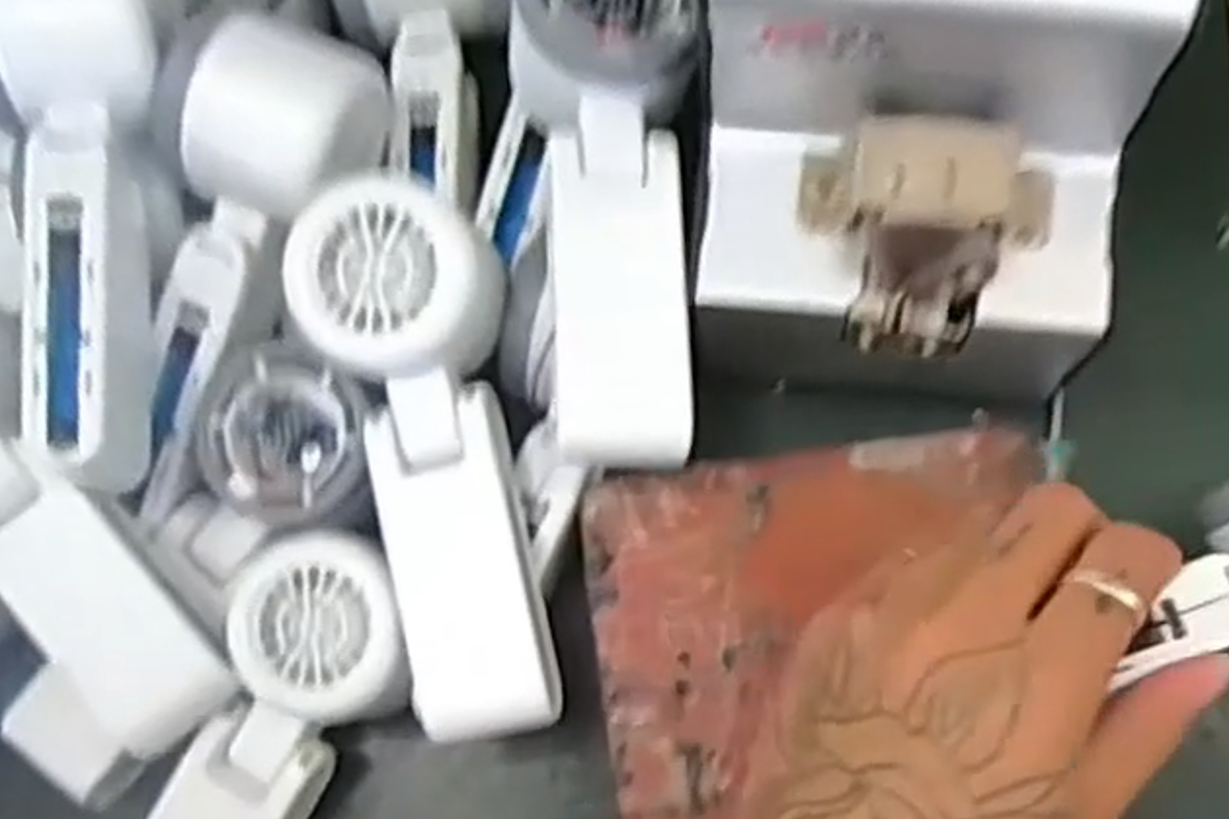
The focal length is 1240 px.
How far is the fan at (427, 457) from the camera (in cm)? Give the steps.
Edge pixels: (372, 173), (468, 740)
Real span ≈ 17.5 cm
Apparent span = sqrt((468 - 372)^2 + (740 - 173)^2) = 575 px
Distance from the camera = focal length * real span / apparent span = 1240 * 17.5 / 575 = 37.7 cm
